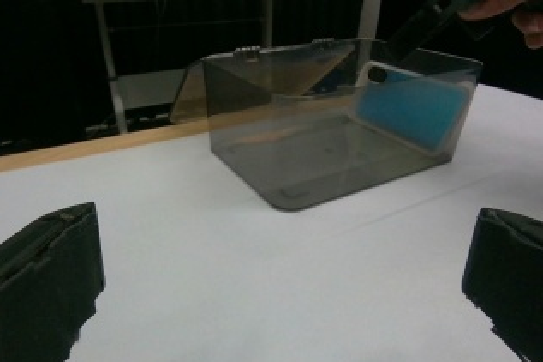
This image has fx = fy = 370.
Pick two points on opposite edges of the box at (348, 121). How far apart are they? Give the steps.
Physical span ~ 25.5 cm
Endpoints: (210, 135), (466, 110)
Span in pixels = sqrt((466 - 210)**2 + (135 - 110)**2) = 257 px
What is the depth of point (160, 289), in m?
0.245
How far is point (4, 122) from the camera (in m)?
1.610
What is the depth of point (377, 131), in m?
0.316
